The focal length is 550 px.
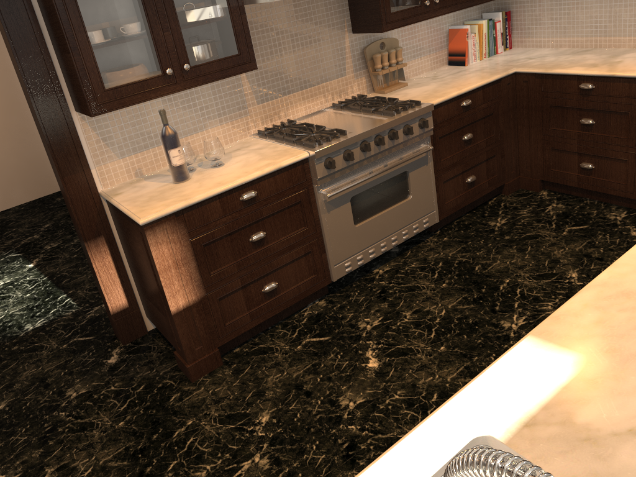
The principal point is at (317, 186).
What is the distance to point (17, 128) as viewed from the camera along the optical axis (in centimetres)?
574

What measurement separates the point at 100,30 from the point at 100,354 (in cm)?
178

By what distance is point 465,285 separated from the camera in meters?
3.10

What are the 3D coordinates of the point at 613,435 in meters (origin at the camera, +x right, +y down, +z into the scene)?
(0.54, 0.46, 1.01)

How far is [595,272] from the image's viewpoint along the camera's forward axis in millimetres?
2991

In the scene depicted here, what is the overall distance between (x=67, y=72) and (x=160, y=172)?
2.30 feet

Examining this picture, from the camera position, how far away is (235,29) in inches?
112

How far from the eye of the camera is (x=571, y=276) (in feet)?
9.85

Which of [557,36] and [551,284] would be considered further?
[557,36]

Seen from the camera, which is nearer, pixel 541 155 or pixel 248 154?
pixel 248 154

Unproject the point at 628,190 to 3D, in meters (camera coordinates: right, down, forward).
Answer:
(1.97, 0.03, 3.48)

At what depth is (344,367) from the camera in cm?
265

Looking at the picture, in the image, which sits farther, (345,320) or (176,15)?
(345,320)

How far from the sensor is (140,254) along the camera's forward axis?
8.92 ft

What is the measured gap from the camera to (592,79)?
11.2ft

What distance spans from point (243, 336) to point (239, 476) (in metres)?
0.86

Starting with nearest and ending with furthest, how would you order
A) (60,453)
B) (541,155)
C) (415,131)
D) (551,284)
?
1. (60,453)
2. (551,284)
3. (415,131)
4. (541,155)

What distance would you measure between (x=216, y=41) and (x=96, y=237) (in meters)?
1.22

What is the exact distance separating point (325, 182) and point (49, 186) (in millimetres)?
4307

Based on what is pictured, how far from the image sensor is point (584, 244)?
10.7 ft

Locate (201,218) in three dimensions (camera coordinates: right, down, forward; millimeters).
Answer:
(-553, 150, 2606)

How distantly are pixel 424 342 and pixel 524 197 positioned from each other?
68.5 inches

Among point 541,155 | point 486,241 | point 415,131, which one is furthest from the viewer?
point 541,155
